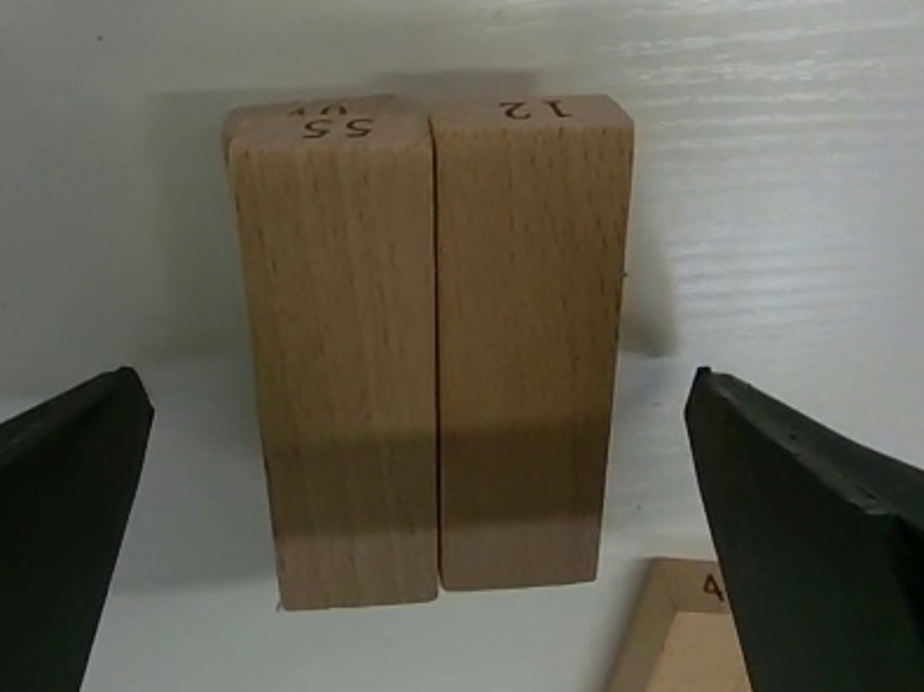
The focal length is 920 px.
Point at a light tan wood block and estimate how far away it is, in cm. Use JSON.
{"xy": [529, 171], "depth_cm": 11.3}
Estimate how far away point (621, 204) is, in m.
0.116
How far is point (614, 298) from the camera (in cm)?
12.2
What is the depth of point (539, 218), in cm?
11.6
